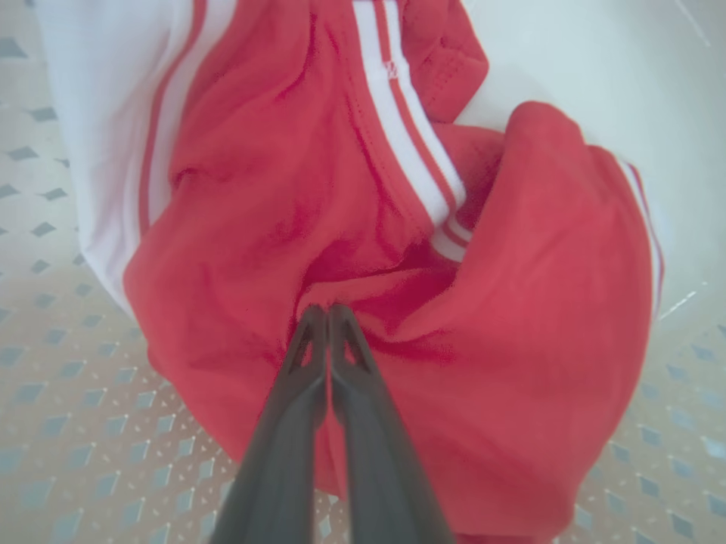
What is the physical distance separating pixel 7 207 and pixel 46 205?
0.62 inches

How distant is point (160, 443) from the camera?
14.9 cm

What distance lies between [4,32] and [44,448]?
12.7 centimetres

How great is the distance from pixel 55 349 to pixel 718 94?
10.91 inches

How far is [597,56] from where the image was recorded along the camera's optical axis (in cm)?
17.1

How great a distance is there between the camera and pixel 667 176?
171 millimetres

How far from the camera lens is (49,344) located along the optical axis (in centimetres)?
13.3

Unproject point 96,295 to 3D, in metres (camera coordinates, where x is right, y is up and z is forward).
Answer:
(-0.123, -0.010, 0.161)

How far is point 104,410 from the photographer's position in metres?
0.138

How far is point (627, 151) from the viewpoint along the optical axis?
0.589 ft

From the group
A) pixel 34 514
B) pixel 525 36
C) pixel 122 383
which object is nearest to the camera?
pixel 34 514

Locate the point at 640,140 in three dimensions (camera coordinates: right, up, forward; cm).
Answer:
(12.7, 6.0, 17.5)

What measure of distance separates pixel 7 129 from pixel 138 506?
137 millimetres

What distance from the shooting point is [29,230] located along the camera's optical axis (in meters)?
0.133

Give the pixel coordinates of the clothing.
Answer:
(244,196)

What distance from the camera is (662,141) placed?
169mm

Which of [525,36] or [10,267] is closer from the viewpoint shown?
[10,267]

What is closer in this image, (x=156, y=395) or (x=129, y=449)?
(x=129, y=449)
